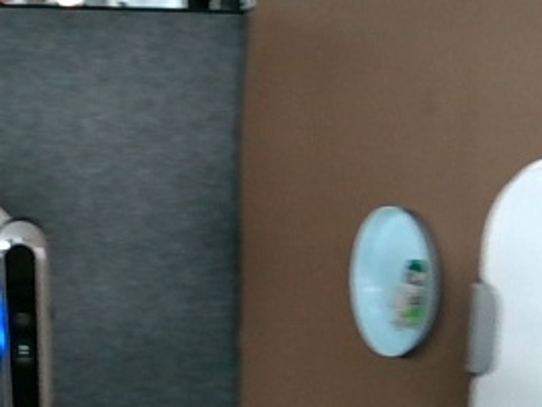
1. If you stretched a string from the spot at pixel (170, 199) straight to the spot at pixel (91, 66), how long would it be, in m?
0.300
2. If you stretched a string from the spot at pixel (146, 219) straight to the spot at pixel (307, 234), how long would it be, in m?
0.418
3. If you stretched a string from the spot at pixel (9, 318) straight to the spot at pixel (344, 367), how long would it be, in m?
0.817
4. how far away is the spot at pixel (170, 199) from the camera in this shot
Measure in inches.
63.1
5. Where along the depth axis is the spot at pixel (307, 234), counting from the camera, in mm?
1306
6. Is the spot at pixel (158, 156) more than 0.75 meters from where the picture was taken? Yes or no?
Yes.
